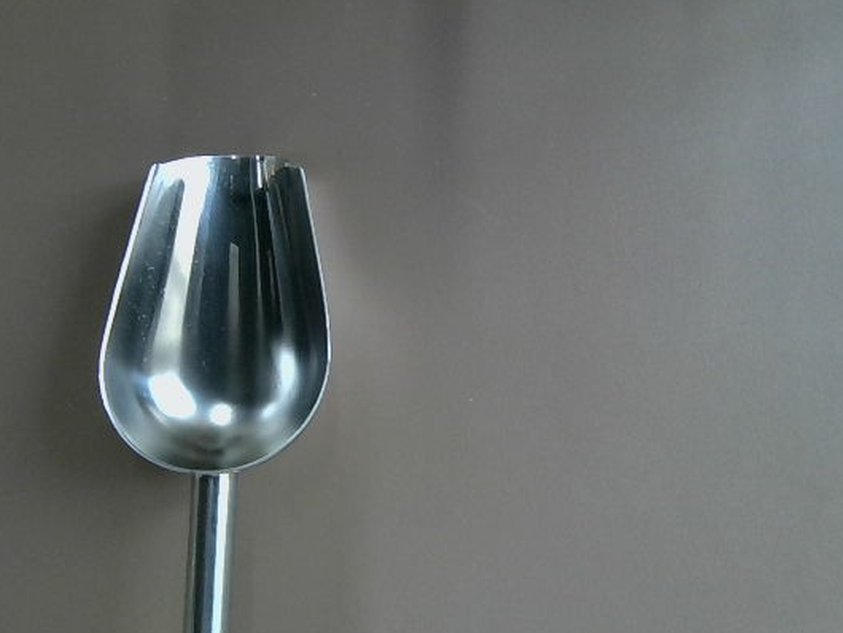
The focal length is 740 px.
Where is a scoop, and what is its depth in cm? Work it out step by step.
Location: (213, 357)
Endpoints: (105, 405), (283, 447)
Span in the image = √((283 - 105)² + (447 - 405)²) = 183 px
Real span ≈ 7.4 cm
Depth = focal length · real span / span in the image = 740 · 7.4 / 183 = 29.9 cm
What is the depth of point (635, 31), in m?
0.331
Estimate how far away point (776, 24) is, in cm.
32.7
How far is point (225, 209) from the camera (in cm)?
32.9
